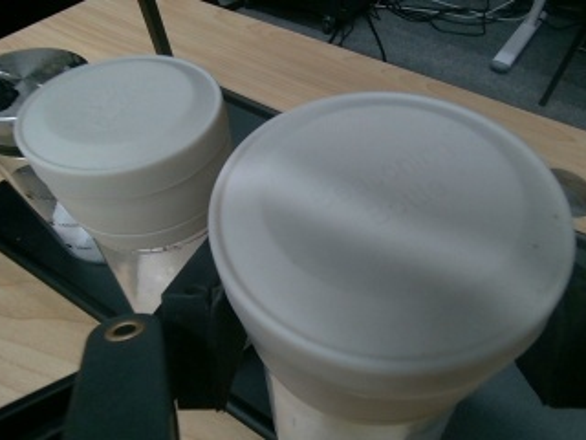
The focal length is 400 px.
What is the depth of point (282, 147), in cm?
7.4
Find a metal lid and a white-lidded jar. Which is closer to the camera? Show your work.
Metal lid: at (4, 83), depth: about 16.7 cm
White-lidded jar: at (119, 138), depth: about 10.5 cm
Depths: 10.5 < 16.7
Closer to the camera: white-lidded jar
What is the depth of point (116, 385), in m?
0.053
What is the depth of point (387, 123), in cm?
7.8
